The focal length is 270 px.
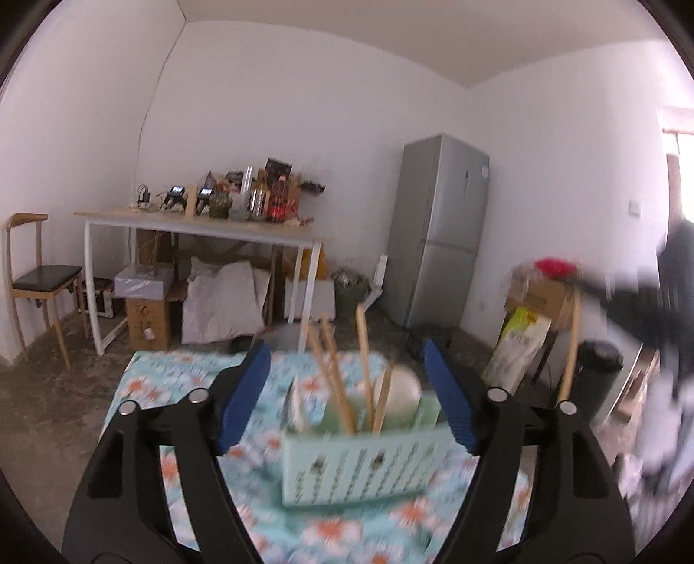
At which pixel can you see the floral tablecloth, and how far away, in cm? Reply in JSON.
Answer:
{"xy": [182, 373], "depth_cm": 37.5}

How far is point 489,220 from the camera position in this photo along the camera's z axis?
211.4 centimetres

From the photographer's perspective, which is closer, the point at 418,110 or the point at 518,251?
the point at 518,251

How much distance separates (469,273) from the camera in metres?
2.205

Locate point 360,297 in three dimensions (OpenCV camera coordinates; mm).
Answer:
(97, 185, 2284)

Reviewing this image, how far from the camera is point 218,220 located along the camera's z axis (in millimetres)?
1079

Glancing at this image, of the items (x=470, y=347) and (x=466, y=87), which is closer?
(x=470, y=347)

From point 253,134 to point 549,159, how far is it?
2445mm

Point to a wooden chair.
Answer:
(38,281)

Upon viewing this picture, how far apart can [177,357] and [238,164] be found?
1979 mm

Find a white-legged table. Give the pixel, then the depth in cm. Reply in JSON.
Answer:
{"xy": [200, 225], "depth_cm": 90.9}

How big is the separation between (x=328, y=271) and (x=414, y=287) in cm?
73.4

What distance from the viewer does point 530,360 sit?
3.956 feet

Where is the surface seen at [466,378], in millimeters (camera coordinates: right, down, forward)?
(43, 38, 86)

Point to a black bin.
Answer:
(600, 365)

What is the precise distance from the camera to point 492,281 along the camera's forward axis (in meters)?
2.070

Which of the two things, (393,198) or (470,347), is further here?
(393,198)

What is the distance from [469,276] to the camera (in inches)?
87.19

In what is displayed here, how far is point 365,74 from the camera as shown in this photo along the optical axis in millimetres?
2087

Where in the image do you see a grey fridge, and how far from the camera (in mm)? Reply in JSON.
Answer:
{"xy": [437, 234], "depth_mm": 2000}

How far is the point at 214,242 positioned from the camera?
1.899m

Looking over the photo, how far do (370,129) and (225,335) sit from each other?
83.94 inches

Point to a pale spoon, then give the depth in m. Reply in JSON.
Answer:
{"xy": [403, 391], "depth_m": 0.270}
